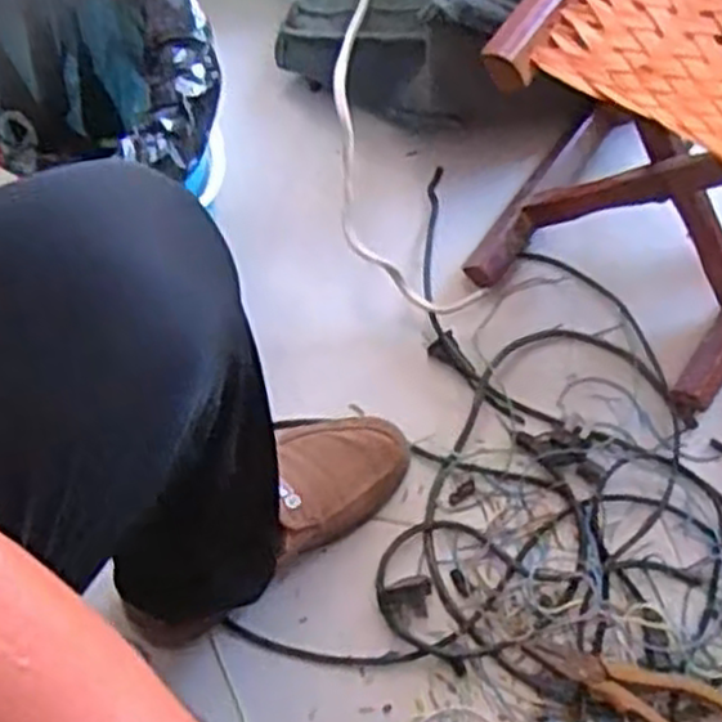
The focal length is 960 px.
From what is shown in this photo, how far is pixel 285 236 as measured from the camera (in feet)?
3.124

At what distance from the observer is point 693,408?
32.19 inches

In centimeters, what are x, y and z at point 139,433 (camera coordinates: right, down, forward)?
(-10.6, 3.5, 46.6)

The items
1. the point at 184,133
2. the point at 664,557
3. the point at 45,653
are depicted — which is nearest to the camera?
the point at 45,653

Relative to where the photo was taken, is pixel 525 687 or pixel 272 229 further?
pixel 272 229

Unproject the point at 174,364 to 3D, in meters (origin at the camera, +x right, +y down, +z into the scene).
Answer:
(-0.087, 0.002, 0.455)

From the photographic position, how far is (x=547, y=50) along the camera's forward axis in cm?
63.6

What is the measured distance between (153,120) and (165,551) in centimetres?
30.4

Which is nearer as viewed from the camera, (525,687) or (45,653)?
(45,653)

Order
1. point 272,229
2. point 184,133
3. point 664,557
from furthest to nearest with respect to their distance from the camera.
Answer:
1. point 272,229
2. point 664,557
3. point 184,133

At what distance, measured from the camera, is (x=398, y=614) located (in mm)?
770

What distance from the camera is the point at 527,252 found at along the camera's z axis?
35.30 inches

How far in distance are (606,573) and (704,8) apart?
0.428 meters

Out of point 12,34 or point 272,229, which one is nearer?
point 12,34

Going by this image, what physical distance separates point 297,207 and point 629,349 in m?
0.352

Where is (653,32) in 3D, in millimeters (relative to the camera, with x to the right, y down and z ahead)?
(198, -222, 646)

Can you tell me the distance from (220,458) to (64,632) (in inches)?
8.21

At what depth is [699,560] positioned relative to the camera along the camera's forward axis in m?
0.771

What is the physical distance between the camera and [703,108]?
0.624 meters

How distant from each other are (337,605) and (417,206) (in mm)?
389

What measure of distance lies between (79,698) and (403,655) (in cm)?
51.1

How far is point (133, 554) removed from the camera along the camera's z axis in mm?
561

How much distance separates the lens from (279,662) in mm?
768
